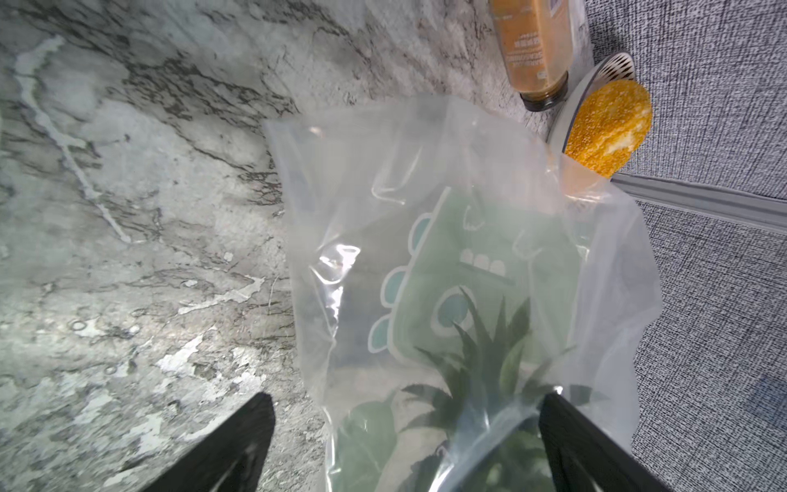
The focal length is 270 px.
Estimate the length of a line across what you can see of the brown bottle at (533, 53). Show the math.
Real span ≈ 6.1 cm
Edge pixels: (503, 56), (572, 51)
Span in pixels = sqrt((572 - 503)^2 + (56 - 51)^2) = 69 px
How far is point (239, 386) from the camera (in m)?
0.20
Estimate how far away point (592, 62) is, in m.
0.37
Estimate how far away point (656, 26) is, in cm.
33.2
